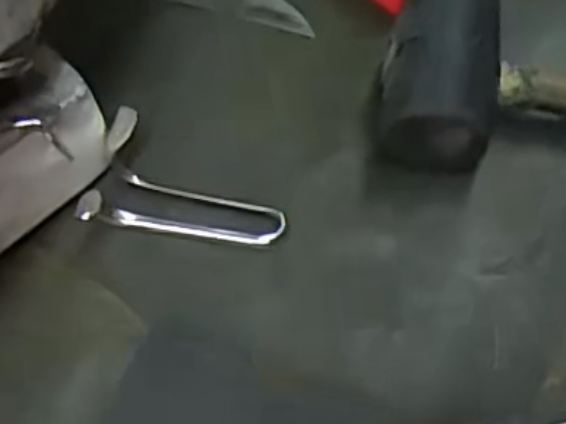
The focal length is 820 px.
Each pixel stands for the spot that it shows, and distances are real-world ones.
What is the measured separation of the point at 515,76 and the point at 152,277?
26.1cm

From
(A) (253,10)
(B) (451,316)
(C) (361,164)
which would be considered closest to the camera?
(B) (451,316)

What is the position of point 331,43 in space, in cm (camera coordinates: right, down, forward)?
(3.4, -12.1, 58.3)

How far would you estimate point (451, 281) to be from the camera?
0.494m

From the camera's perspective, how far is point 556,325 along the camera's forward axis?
486 millimetres

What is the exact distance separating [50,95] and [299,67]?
0.189m

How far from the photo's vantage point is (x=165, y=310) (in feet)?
1.613

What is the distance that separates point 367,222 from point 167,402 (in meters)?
0.161

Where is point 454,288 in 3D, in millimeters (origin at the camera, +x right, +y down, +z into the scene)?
(104, 47, 493)

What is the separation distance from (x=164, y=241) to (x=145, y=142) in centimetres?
7.0

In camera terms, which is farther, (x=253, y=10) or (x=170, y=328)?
(x=253, y=10)

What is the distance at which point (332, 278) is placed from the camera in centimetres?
50.0

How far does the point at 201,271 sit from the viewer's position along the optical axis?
0.506 metres

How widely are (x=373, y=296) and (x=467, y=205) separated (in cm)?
8.5

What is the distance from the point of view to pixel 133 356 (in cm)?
48.1

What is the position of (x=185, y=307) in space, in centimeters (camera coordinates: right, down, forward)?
(-5.7, 5.6, 49.3)

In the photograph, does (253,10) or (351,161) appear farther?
(253,10)

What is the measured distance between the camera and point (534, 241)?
509 millimetres

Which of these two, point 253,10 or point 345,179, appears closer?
point 345,179

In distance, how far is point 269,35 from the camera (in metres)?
0.594

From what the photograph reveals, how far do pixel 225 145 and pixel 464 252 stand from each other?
173 millimetres

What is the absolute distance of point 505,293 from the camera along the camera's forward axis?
49.3cm

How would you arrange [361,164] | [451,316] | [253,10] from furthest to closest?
[253,10], [361,164], [451,316]
